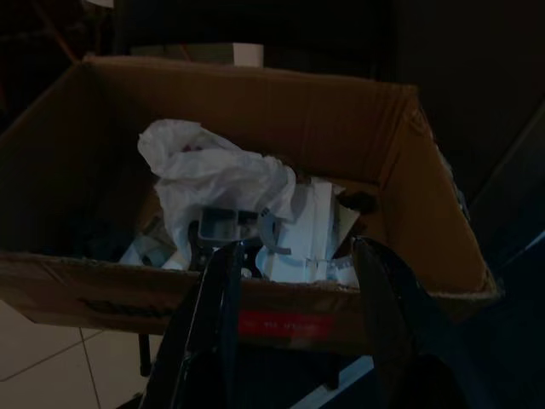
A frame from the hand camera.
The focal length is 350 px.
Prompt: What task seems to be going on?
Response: The gripper seems to be reaching toward an open box of mixed items, perhaps to pick something out or put something in.

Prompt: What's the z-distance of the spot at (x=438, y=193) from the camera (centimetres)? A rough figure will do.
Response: 37

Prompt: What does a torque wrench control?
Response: How tightly a fastener is turned

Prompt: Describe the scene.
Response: A dimly lit open cardboard box holds a crumpled white plastic bag and a jumble of white, grey and dark items. Two dark gripper fingers reach up from the bottom of the view in front of it. Pale floor tiles show at the lower left, and the surroundings are mostly dark.

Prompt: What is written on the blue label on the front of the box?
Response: The label on the front of the box is red, not blue, and its text is too dim to read.

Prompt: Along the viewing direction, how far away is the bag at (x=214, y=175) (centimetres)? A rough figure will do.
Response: 40

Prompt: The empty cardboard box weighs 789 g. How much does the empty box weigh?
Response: 789 g

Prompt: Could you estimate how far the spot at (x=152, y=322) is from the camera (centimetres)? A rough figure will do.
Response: 37

